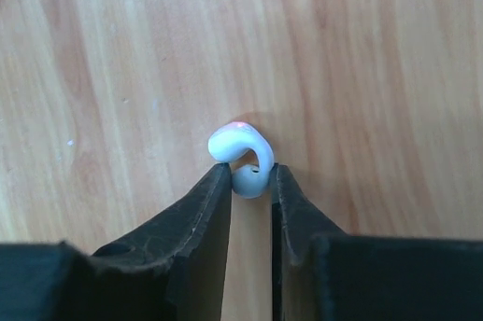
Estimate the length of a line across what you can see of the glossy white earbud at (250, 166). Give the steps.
Actual span ≈ 2.8 cm
Edge pixels: (225, 126), (265, 190)
Apparent span = sqrt((265 - 225)^2 + (190 - 126)^2) = 75 px
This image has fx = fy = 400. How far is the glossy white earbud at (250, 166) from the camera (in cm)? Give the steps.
Depth = focal length * actual span / apparent span = 400 * 2.8 / 75 = 14.9 cm
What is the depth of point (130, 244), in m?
0.08
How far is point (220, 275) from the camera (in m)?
0.13
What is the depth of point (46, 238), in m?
0.17
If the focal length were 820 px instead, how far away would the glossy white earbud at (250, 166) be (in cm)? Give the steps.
Depth = focal length * actual span / apparent span = 820 * 2.8 / 75 = 30.6 cm
